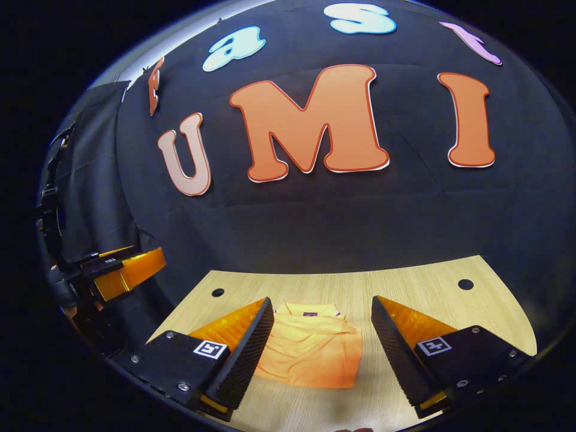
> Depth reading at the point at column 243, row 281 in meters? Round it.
0.73
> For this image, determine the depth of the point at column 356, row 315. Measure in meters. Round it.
0.45
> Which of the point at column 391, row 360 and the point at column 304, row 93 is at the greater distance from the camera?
point at column 304, row 93
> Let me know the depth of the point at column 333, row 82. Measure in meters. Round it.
0.33
